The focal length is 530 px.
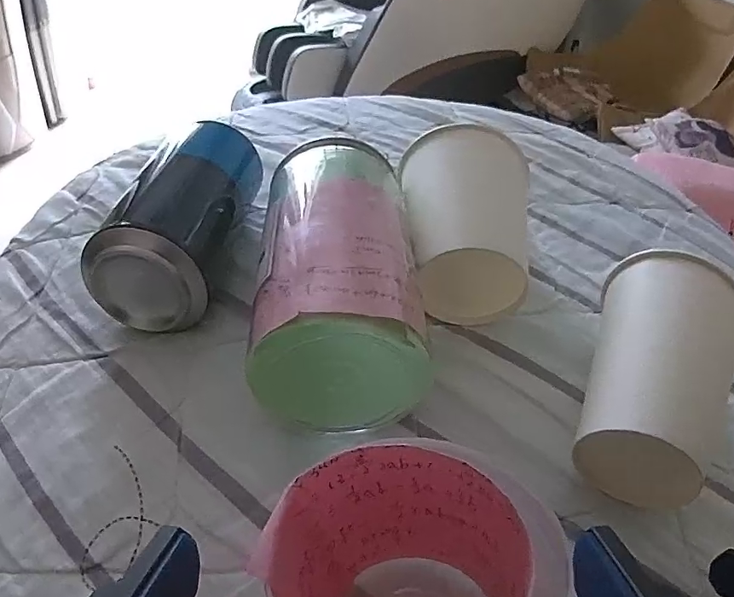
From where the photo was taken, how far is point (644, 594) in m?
0.07

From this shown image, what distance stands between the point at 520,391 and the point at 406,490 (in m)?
0.10

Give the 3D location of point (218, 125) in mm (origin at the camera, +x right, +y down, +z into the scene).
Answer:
(-81, -98, 273)

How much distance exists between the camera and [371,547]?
5.79 inches

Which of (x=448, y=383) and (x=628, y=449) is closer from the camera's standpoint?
(x=628, y=449)

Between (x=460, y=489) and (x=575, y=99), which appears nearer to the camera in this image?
(x=460, y=489)

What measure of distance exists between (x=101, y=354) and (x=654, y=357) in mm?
233

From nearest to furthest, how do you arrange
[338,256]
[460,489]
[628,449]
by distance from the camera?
[460,489]
[628,449]
[338,256]

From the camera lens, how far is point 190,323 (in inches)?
9.17

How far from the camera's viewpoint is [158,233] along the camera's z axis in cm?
20.6

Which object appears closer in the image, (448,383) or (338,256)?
(338,256)

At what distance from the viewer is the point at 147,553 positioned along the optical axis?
0.09 meters

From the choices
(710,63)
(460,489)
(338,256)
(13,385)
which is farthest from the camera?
(710,63)

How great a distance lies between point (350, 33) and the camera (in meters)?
1.54

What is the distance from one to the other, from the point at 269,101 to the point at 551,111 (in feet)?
3.12

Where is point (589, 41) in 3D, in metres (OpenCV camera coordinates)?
(1.040, -1.289, 2.171)

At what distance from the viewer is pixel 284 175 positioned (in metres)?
0.24

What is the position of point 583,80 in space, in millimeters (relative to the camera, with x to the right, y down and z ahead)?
(745, -800, 1642)

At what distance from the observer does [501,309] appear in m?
0.24

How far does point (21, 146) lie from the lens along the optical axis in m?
2.04

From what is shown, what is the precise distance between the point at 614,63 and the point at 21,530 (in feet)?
7.04

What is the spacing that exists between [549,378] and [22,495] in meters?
0.23

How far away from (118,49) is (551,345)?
327.6cm
